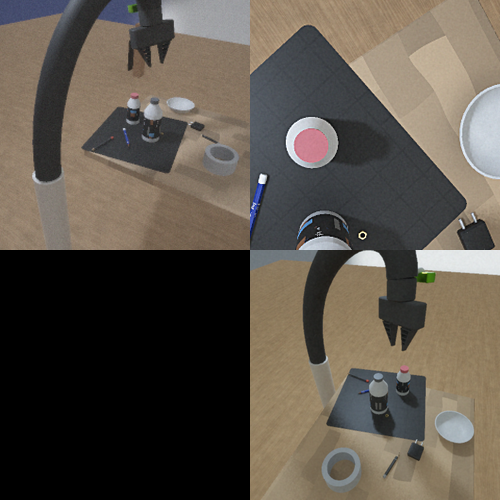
the charger @ 475,238 range from camera = 0.427 m
real distance the pencil @ 253,215 to the charger @ 475,238 = 0.292 m
camera range to the pencil @ 253,215 = 0.386 m
depth to the spot at 269,245 = 0.397 m
point-to-point distance the spot at 450,223–the spot at 467,63 = 0.214 m
the spot at 356,140 camera depth = 0.413 m
the spot at 467,63 camera distance = 0.437 m
3D dist the spot at 356,140 to the spot at 296,94 = 0.091 m
